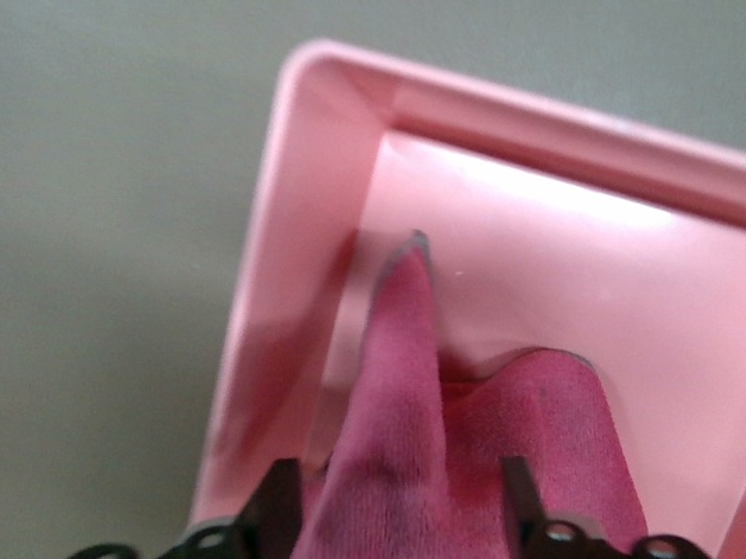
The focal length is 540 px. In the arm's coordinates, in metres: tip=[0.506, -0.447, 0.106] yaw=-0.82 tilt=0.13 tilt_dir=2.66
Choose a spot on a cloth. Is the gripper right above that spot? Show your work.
Cloth: pixel (401, 537)
Spot straight below the gripper: (405, 470)
Gap right in the image ≈ 0.000 m
Gap up in the image ≈ -0.013 m
Image right, in the arm's axes = (cos(yaw), sin(yaw)) = (cos(-0.82), sin(-0.82)) = (0.682, -0.731)
Image up, in the arm's axes = (-sin(yaw), cos(yaw)) = (0.731, 0.682)
Move = gap right * image right + gap up * image up = 0.000 * (0.682, -0.731) + (-0.013) * (0.731, 0.682) = (-0.010, -0.009) m
New position = tip + move = (0.506, -0.447) + (-0.010, -0.009) = (0.496, -0.456) m
Distance to move = sqrt((-0.010)^2 + (-0.009)^2) = 0.013 m
Lined up (within 0.02 m)? 0.013 < 0.02, so yes
